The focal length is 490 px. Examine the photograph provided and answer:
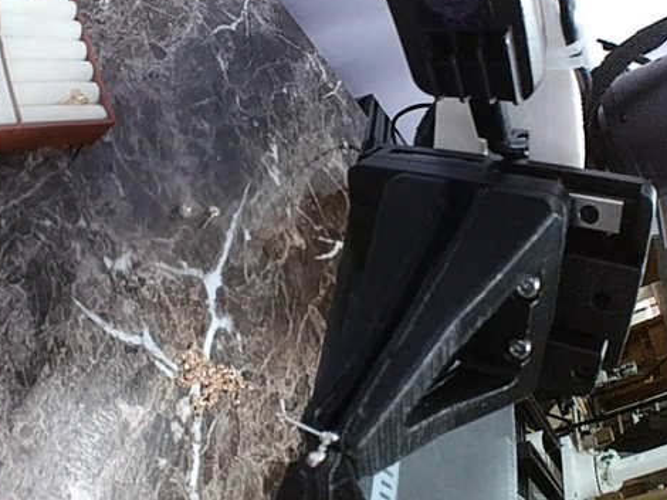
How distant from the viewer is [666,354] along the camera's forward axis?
449.1 cm

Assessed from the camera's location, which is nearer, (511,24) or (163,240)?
(511,24)

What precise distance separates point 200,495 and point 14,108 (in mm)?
216

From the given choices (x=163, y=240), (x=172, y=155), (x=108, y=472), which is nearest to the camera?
(x=108, y=472)

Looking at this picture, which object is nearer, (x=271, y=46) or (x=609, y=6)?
(x=271, y=46)

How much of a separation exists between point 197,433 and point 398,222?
184 millimetres

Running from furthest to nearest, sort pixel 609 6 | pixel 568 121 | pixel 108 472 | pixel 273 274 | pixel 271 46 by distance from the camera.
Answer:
pixel 609 6 → pixel 271 46 → pixel 273 274 → pixel 108 472 → pixel 568 121

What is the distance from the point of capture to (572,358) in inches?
5.40

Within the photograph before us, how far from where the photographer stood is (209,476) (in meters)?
0.241

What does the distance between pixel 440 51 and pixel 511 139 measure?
38 mm

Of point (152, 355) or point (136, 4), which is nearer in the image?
point (152, 355)

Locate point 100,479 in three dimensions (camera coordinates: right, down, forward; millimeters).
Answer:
(-104, 106, 188)

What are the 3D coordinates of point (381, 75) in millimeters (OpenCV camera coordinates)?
(73, -258, 694)

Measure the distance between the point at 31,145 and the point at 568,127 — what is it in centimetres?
23.6

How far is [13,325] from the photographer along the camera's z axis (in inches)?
7.08

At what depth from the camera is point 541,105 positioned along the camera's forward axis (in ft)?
0.416

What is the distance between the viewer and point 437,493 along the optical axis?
44.4 cm

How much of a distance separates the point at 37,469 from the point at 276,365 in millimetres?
178

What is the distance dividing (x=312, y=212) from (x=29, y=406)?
302mm

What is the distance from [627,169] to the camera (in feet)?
0.559

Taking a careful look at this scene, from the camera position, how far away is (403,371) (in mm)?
100

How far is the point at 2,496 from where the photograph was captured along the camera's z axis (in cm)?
14.7

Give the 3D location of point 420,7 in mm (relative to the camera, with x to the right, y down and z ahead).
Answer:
(22, -58, 107)
